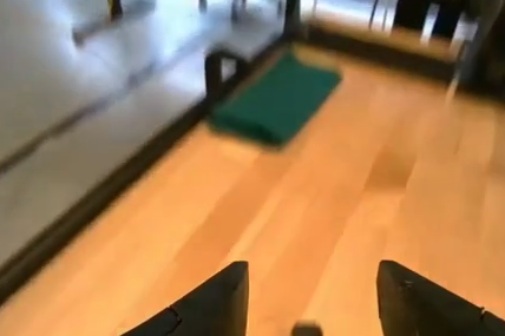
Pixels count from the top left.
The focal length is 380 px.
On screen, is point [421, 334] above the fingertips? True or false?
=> false
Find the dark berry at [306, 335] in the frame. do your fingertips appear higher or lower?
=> higher
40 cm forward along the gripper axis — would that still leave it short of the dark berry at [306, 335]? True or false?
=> false
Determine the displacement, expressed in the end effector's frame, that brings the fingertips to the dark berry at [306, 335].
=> 1.1 cm to the right / 15.7 cm down / 17.9 cm forward
